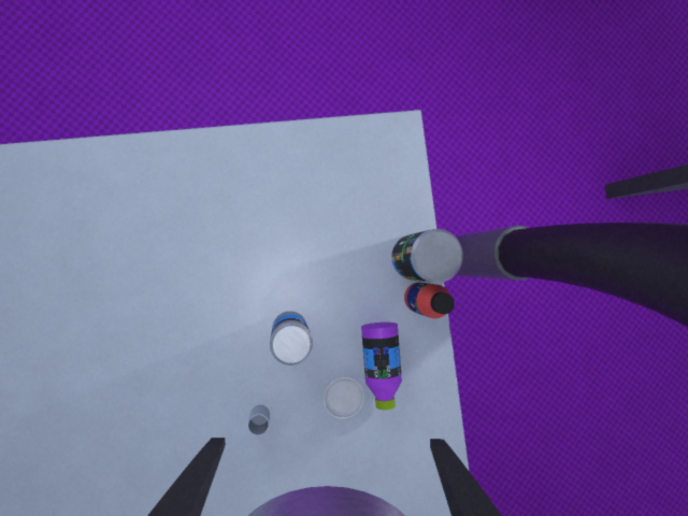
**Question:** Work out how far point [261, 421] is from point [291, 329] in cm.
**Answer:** 20.7 centimetres.

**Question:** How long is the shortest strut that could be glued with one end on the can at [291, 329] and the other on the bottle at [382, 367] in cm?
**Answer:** 8.1 centimetres.

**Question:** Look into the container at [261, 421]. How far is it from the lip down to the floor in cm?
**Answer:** 3.5 centimetres.

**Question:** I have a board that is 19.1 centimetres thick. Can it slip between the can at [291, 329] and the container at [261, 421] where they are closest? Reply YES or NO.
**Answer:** NO.

